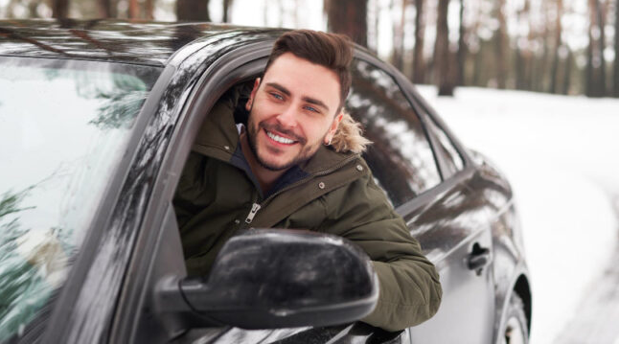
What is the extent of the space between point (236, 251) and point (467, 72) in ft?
241

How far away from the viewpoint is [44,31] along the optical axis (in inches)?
92.8

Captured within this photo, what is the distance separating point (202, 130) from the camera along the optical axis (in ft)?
6.73

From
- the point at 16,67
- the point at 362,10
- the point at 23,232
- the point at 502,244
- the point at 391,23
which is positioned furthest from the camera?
the point at 391,23

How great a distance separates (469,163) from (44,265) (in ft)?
7.69

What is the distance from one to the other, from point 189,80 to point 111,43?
399mm

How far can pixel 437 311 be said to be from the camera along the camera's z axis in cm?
238

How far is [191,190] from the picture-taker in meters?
2.05

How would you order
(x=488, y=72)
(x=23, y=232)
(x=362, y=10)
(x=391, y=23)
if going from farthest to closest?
(x=488, y=72) → (x=391, y=23) → (x=362, y=10) → (x=23, y=232)

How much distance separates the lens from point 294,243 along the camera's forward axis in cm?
144

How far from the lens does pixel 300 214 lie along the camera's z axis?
201 cm

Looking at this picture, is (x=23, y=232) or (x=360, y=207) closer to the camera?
(x=23, y=232)

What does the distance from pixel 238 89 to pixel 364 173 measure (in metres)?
0.45

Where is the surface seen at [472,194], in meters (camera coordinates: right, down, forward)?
(0.65, 0.09, 3.27)

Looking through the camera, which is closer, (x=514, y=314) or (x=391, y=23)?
(x=514, y=314)

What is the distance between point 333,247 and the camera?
1.45 m

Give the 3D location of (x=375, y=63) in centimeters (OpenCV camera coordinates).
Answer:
(26, -43, 322)

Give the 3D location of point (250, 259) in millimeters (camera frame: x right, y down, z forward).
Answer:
(-102, 151, 1424)

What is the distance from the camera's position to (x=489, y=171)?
148 inches

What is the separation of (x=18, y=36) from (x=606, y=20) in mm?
59432

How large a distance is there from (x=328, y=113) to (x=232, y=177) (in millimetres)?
309

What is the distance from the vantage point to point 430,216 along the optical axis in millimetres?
2816

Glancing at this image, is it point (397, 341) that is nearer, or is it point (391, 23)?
point (397, 341)
